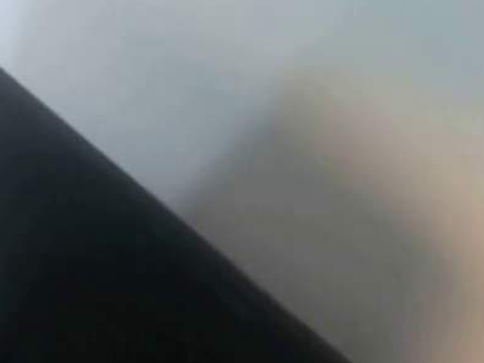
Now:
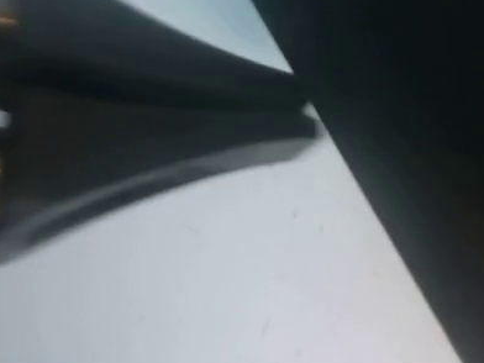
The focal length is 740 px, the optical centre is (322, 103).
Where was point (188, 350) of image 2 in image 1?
out of view
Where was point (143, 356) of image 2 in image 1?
out of view
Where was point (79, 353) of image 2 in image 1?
out of view
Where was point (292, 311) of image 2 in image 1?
out of view
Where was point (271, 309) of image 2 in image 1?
out of view
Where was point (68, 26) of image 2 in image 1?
out of view
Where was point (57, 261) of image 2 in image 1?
out of view
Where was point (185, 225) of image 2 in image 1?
out of view
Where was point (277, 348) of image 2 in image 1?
out of view
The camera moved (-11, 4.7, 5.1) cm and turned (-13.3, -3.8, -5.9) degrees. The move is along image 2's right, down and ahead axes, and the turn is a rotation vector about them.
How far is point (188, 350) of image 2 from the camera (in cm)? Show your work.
In image 1: out of view, so can't triangulate
Estimated depth ≈ 26.0 cm
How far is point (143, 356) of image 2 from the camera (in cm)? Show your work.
In image 1: out of view, so can't triangulate
Estimated depth ≈ 27.0 cm
